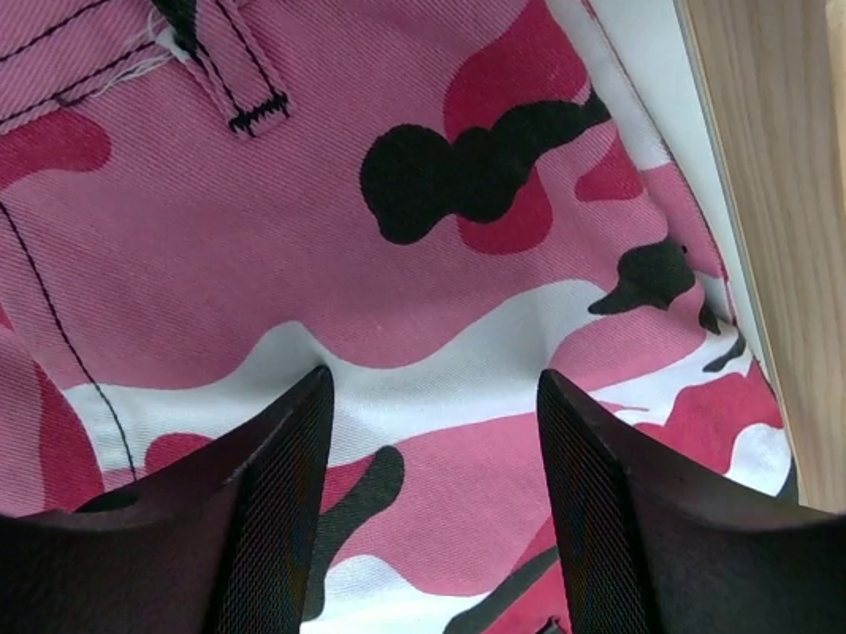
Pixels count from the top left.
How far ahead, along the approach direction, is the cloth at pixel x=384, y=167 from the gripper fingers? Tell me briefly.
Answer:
0.6 inches or so.
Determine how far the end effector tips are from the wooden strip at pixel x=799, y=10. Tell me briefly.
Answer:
That's about 4.1 inches.
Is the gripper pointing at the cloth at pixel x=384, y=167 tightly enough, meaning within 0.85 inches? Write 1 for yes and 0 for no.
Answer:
0
